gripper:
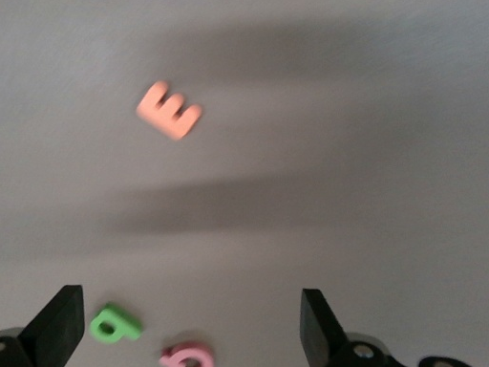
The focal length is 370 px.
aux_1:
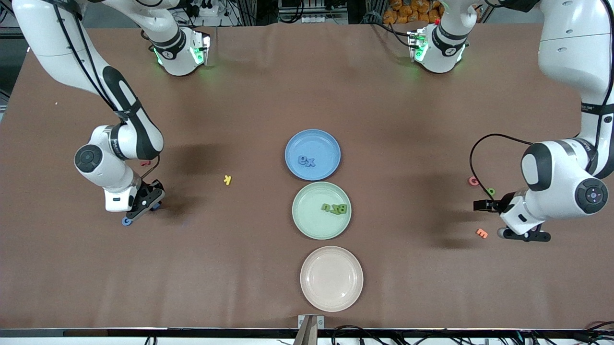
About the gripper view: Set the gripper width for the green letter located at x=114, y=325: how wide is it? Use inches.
Probably around 1.3 in.

